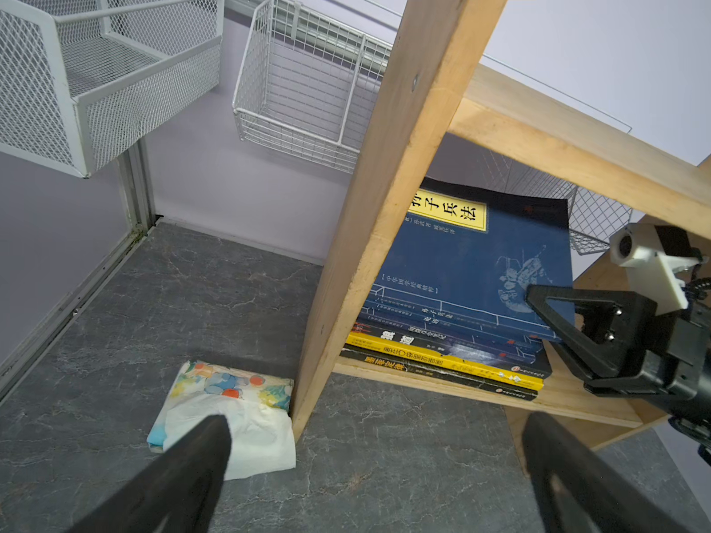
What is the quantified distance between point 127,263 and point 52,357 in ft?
0.537

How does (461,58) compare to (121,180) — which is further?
(121,180)

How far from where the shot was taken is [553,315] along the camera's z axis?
0.239 m

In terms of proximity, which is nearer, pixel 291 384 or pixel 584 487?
pixel 584 487

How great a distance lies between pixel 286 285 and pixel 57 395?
325 millimetres

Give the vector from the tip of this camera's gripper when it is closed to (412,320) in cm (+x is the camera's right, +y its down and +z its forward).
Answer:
(4.6, -0.6, 16.4)

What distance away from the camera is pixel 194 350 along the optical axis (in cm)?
45.6

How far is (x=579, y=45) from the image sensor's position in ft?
1.271

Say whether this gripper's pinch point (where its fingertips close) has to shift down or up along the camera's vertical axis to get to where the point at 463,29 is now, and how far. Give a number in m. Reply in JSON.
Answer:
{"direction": "up", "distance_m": 0.134}

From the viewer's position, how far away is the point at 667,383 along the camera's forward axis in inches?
7.31

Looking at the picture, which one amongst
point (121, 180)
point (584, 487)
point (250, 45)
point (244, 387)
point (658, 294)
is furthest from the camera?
point (121, 180)

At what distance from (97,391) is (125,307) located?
122 millimetres

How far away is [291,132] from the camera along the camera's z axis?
1.120 ft

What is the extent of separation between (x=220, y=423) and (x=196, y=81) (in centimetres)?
39.6

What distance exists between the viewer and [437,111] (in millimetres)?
129

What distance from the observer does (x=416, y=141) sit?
13.8cm

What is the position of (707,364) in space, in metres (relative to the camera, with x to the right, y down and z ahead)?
(0.247, 0.064, 0.198)

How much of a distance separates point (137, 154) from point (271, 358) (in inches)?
15.65

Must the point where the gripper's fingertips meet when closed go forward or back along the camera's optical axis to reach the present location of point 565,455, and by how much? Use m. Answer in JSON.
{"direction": "back", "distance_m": 0.022}

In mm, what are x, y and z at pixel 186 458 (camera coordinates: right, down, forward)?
(-42, 45, 78)

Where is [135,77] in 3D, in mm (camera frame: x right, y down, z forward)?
(-180, -145, 255)

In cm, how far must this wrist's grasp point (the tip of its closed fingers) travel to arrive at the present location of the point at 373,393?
42.5

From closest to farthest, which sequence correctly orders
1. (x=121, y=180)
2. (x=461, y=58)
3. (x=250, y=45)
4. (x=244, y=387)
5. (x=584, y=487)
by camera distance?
(x=584, y=487) → (x=461, y=58) → (x=250, y=45) → (x=244, y=387) → (x=121, y=180)

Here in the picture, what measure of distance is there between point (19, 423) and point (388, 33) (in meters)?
0.622

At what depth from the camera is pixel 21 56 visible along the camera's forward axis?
18.9 centimetres

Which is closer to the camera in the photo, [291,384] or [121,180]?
[291,384]

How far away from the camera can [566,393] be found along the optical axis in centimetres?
33.0
